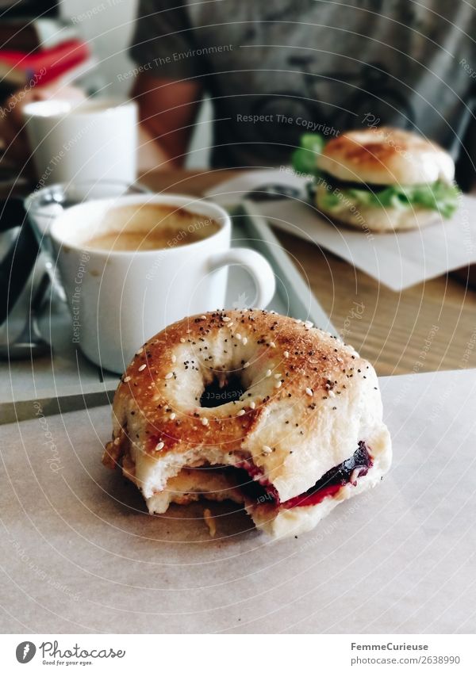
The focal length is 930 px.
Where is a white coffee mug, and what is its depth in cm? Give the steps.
Position in the image: (145, 278)
Endpoints: (66, 291), (262, 258)
Apparent size = sqrt((262 - 66)^2 + (291 - 258)^2) = 199 px
Real size: about 10.3 cm
Depth = focal length * real size / apparent size = 930 * 10.3 / 199 = 48.1 cm
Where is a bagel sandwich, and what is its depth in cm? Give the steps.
Position in the image: (250, 418)
Endpoints: (114, 404), (388, 435)
Apparent size = sqrt((388 - 114)^2 + (435 - 404)^2) = 276 px
Real size: about 12.6 cm
Depth = focal length * real size / apparent size = 930 * 12.6 / 276 = 42.5 cm
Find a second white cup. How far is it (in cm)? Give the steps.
Position in the image: (82, 139)
Endpoints: (28, 135), (136, 143)
Apparent size = sqrt((136 - 28)^2 + (143 - 135)^2) = 108 px
Real size: about 7.6 cm
Depth = focal length * real size / apparent size = 930 * 7.6 / 108 = 65.4 cm
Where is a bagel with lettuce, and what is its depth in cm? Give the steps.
Position in the image: (378, 177)
Endpoints: (293, 163), (458, 192)
Apparent size = sqrt((458 - 293)^2 + (192 - 163)^2) = 168 px
Real size: about 12.0 cm
Depth = focal length * real size / apparent size = 930 * 12.0 / 168 = 66.4 cm
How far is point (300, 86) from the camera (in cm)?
85.0
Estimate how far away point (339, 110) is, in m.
0.840
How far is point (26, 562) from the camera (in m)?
0.415
